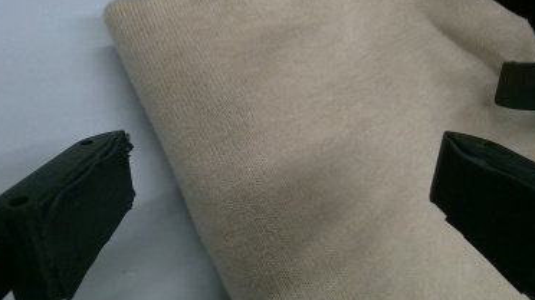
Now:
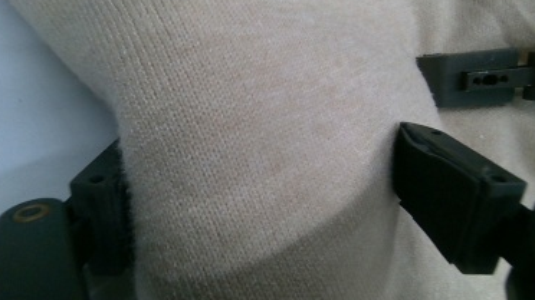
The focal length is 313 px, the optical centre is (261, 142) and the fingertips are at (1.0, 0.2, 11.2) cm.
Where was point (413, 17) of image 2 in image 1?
[426, 64]
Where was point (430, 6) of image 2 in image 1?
[436, 55]
